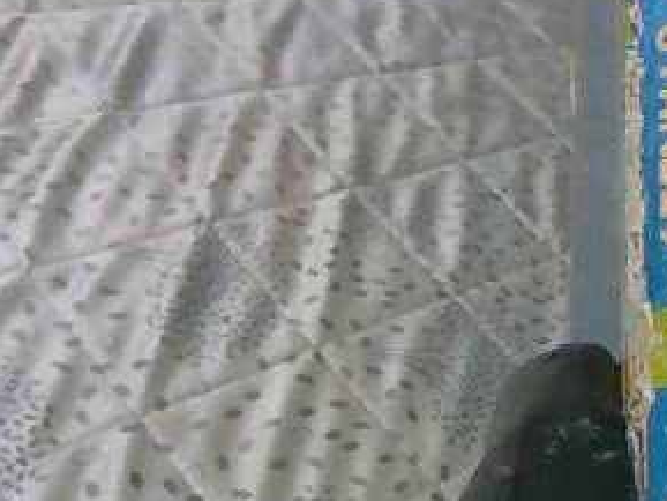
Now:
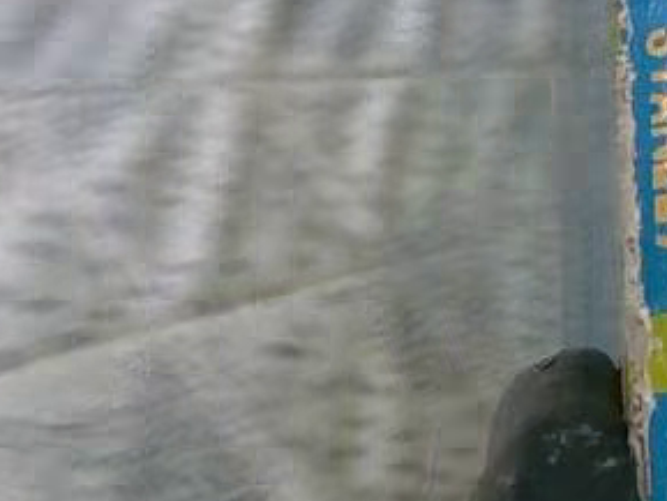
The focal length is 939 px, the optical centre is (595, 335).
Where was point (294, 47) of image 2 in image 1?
[182, 362]
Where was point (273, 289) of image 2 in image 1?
out of view
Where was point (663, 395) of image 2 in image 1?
moved
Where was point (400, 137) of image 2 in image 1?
[287, 432]
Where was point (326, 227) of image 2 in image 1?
out of view
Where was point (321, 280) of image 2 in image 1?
out of view
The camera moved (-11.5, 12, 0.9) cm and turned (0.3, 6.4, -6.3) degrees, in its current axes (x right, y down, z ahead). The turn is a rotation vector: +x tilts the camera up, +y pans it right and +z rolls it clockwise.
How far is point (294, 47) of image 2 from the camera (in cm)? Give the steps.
In image 1: (182, 362)
Lens distortion: small
With the camera's turn undone = (182, 362) rotated by (-0.3, -6.4, 6.3) degrees = (49, 314)
Disparity in y = 314 − 47 = 267 px
Pixels from centre = 314 − 335 = -21 px
Depth = (focal length × move down − pixels from centre × move ahead) / disparity = (939 × 12 − (-21) × 0.9) / 267 = (11268 − (-18.9)) / 267 = 11286.9 / 267 = 42.3 cm
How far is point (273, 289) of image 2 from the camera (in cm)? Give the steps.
In image 1: out of view, so can't triangulate
Estimated depth ≈ 33.8 cm
